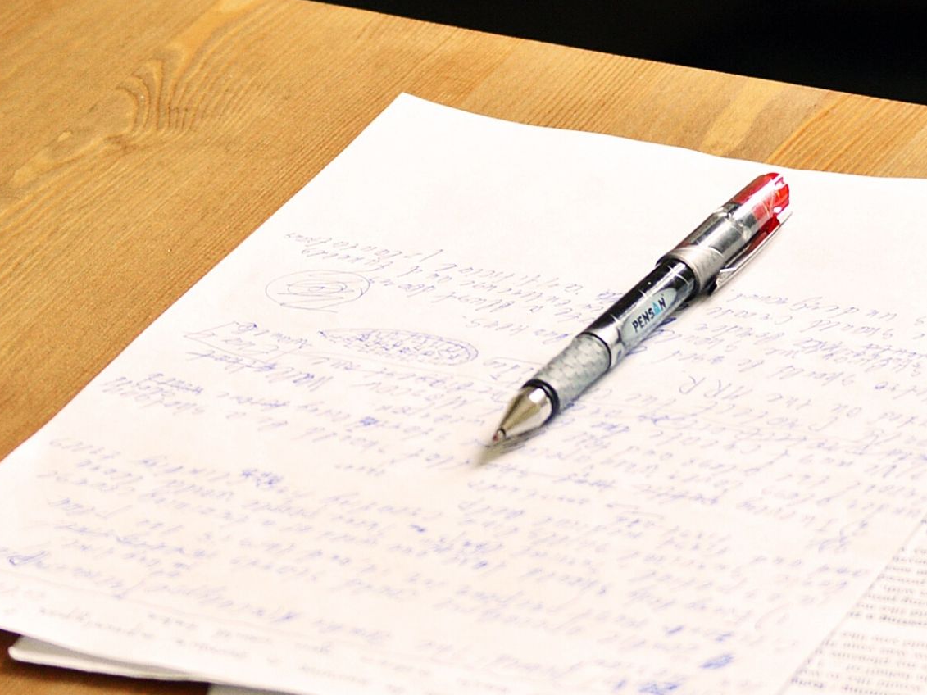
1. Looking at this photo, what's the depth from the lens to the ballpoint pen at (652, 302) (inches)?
~30.7 in
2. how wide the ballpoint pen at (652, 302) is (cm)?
~1.1 cm
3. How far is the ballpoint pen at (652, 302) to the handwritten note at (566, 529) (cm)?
~8.3 cm
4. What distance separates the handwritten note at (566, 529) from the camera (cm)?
~71.7 cm
